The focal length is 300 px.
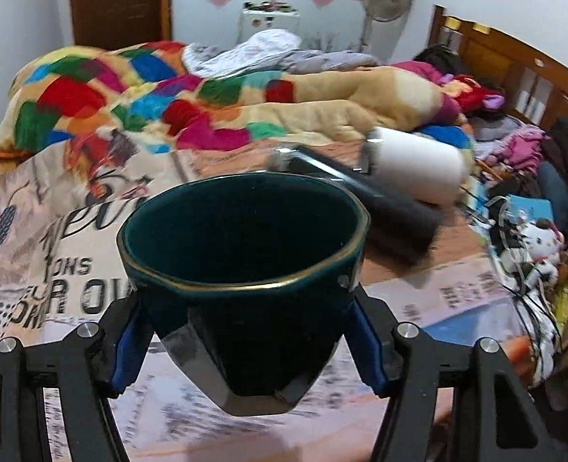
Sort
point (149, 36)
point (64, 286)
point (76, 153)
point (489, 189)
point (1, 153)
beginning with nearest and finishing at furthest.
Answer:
point (64, 286) → point (76, 153) → point (1, 153) → point (489, 189) → point (149, 36)

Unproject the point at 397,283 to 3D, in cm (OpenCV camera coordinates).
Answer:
(12.2, 5.8, 30.6)

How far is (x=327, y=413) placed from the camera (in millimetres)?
215

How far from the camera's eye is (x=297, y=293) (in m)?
0.067

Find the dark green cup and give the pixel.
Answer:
(243, 284)

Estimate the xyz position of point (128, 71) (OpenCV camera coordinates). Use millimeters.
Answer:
(-458, -469, 717)

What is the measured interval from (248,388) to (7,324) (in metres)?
0.374

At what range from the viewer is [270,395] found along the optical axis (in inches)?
3.87

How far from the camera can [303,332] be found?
0.078 m

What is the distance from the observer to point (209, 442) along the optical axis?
0.616 ft

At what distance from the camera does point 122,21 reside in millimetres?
1817

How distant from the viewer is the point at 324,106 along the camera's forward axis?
66.6 centimetres

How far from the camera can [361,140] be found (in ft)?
2.130

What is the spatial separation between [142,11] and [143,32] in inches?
8.07

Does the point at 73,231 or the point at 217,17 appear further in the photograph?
the point at 217,17

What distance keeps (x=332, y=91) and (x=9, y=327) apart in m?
0.812

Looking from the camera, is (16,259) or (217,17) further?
(217,17)

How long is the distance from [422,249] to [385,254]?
50mm
